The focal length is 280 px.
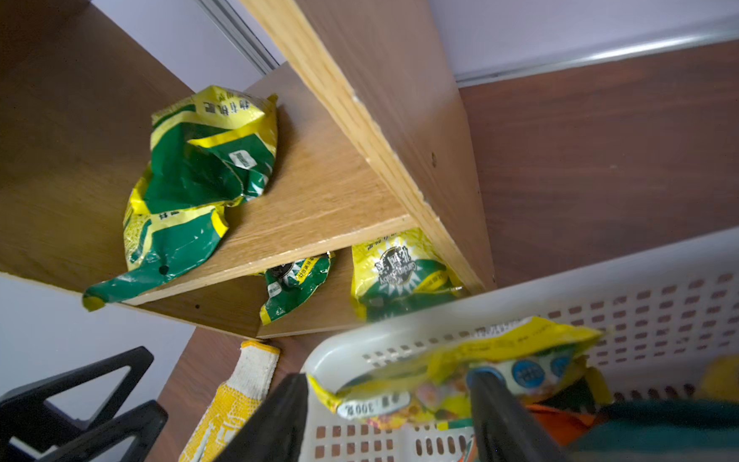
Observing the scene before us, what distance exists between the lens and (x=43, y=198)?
245 millimetres

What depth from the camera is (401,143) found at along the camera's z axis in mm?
116

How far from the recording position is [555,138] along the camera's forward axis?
1.006 feet

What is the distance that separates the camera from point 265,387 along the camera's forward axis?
1.155 feet

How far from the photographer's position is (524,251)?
0.888 feet

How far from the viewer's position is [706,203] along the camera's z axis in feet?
0.716

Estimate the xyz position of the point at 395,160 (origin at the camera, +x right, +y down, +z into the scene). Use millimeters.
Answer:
(10, -25, 109)

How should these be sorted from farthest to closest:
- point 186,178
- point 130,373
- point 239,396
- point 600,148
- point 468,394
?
point 239,396 → point 600,148 → point 130,373 → point 186,178 → point 468,394

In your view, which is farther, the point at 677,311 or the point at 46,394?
the point at 46,394

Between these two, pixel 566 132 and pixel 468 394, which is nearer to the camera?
pixel 468 394

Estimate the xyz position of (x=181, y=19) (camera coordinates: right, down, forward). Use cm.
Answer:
(-33.0, -34.6, 49.4)

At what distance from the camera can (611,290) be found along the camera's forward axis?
137mm

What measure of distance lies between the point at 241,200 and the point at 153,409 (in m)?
0.133

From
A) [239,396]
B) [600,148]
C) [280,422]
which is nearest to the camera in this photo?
[280,422]

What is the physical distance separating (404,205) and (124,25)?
58.3 centimetres

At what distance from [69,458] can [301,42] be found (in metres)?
0.209

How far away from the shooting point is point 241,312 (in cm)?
38.3

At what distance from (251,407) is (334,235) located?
0.291 meters

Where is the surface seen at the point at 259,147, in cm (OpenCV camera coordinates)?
(-8.2, -5.8, 20.9)

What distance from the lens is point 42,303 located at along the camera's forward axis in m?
0.414

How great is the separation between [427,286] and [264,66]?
0.567 m

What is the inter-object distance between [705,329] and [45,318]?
2.332 ft

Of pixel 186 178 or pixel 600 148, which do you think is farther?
pixel 600 148
